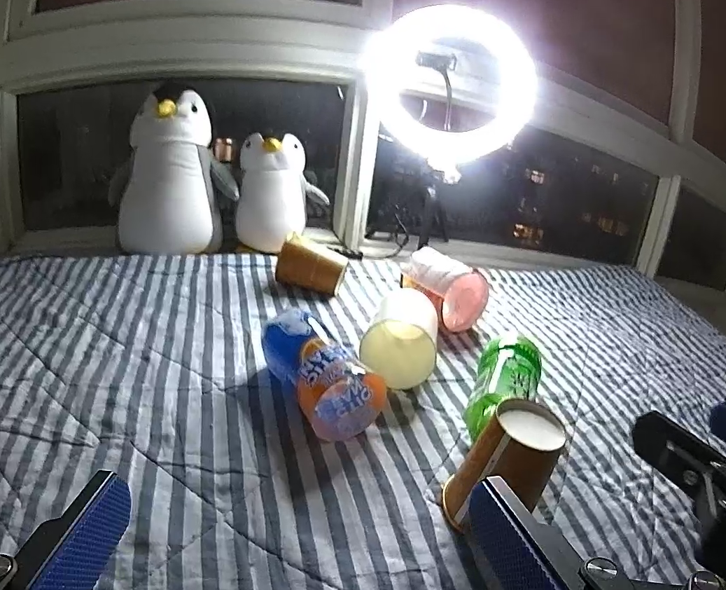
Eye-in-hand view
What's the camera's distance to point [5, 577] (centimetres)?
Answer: 4.6
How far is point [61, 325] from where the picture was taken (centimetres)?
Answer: 41.5
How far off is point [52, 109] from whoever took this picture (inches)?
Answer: 24.1
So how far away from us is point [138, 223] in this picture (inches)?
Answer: 24.3
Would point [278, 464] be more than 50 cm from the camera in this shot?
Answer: No.
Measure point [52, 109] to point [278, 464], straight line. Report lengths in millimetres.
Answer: 784
